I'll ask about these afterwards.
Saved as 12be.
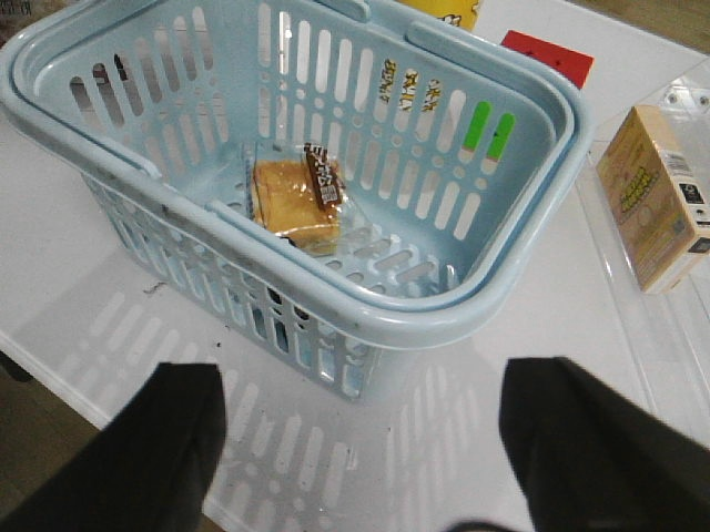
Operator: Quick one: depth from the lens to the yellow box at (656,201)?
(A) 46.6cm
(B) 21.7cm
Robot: A
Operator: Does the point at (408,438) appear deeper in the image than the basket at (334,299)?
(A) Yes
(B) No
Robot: A
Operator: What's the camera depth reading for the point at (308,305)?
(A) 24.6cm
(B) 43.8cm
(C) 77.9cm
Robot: A
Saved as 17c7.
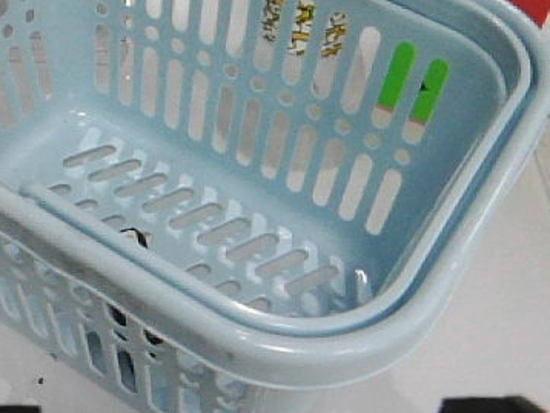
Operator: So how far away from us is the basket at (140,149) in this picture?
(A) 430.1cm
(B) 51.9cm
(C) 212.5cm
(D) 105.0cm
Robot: B
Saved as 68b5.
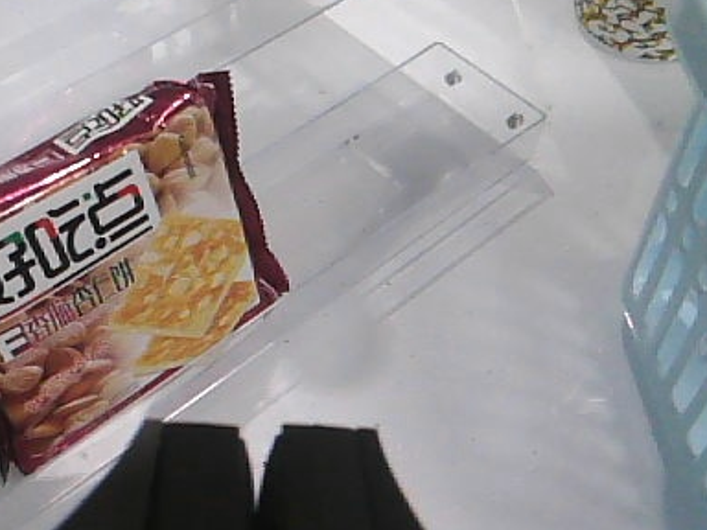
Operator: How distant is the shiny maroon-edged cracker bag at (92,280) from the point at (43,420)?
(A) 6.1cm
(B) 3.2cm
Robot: A
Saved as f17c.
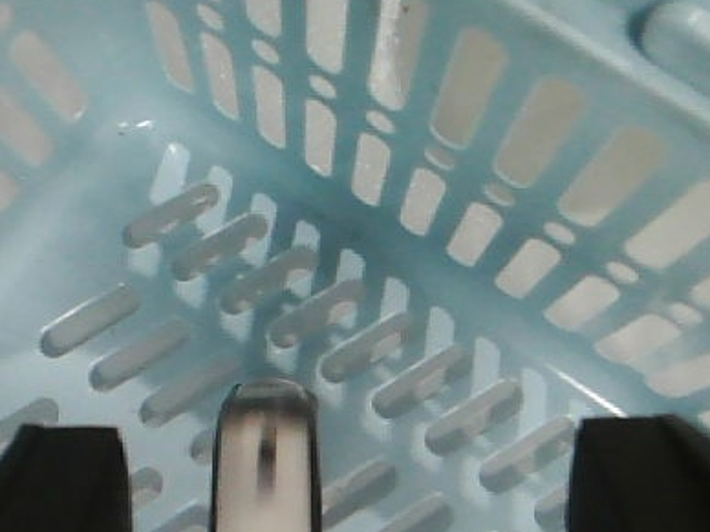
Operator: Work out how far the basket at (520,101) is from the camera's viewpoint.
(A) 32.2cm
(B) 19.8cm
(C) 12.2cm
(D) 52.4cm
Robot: B
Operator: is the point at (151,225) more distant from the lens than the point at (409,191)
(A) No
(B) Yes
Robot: B
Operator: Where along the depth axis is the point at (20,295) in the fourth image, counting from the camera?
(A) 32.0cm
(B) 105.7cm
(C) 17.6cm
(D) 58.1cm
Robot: A
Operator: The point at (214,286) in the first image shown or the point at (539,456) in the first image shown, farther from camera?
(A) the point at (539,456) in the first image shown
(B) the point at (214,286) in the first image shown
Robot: B
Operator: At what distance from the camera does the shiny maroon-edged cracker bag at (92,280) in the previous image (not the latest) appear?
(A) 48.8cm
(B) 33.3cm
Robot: B
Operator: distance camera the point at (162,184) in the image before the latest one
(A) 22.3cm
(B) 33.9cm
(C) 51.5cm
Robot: B
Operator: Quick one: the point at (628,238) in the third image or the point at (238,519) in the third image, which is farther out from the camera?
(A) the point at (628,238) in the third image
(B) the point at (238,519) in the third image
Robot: A
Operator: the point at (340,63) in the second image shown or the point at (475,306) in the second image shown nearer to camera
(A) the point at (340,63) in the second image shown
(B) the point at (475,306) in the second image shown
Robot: A
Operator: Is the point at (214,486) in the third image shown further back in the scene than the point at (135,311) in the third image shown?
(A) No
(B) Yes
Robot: A
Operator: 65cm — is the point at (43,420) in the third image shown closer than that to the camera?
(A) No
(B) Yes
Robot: B
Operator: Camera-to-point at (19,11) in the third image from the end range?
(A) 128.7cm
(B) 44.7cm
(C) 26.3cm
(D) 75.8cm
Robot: B
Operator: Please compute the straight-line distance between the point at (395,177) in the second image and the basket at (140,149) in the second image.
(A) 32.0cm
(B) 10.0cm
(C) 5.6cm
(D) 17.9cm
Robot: D
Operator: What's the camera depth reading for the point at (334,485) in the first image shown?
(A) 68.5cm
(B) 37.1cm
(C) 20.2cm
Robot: B
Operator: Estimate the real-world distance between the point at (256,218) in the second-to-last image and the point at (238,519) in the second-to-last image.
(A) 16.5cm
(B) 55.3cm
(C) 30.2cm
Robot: C
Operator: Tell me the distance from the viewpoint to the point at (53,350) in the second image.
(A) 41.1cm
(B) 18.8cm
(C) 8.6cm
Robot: A
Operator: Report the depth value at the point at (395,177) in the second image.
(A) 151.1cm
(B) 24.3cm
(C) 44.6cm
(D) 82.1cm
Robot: C
